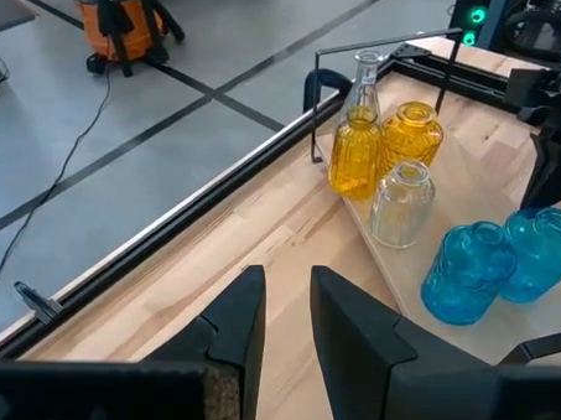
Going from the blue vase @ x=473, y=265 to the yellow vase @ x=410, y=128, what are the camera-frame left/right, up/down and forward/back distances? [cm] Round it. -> 0 to the left, 14 up, 13 forward
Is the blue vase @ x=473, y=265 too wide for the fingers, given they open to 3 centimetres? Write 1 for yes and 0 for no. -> 1
